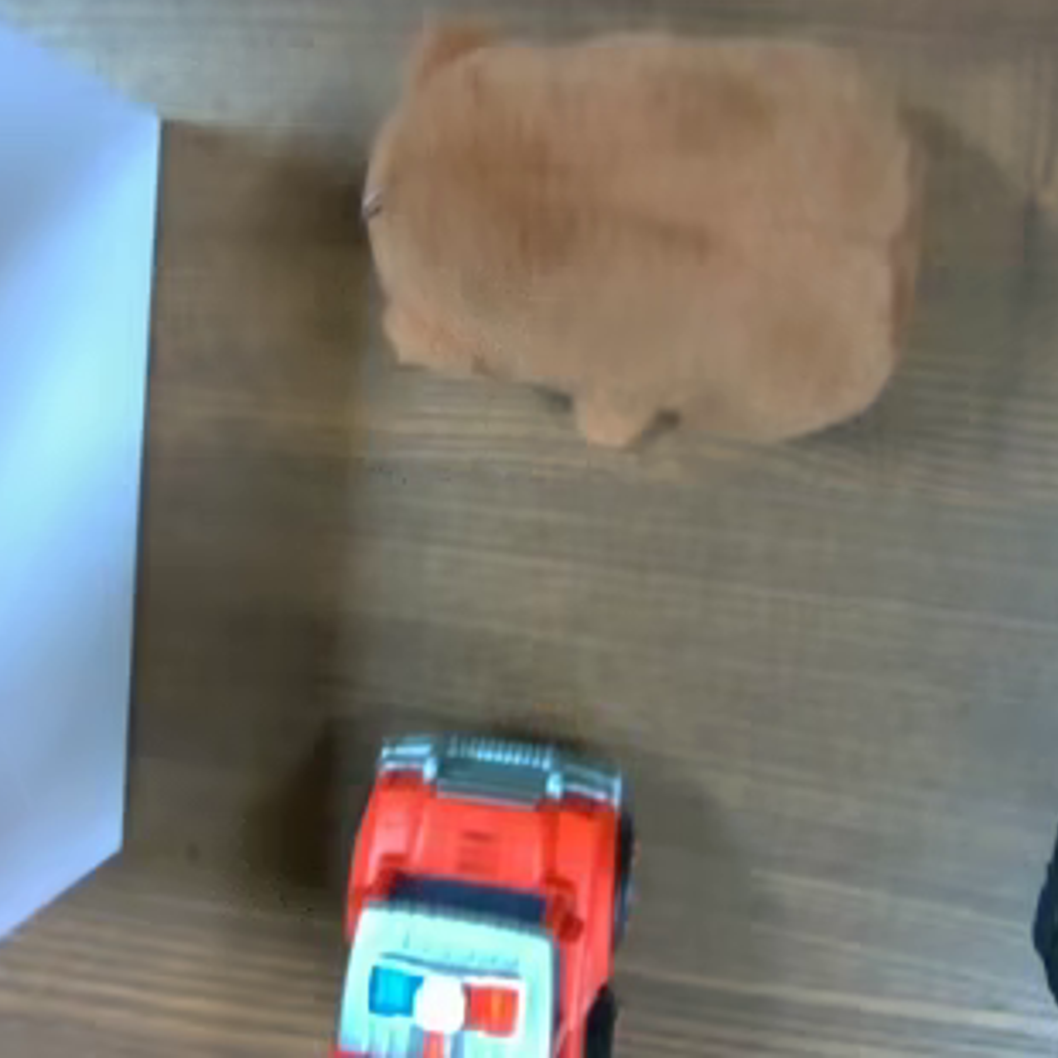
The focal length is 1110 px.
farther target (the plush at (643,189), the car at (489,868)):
The car
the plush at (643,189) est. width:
101 millimeters
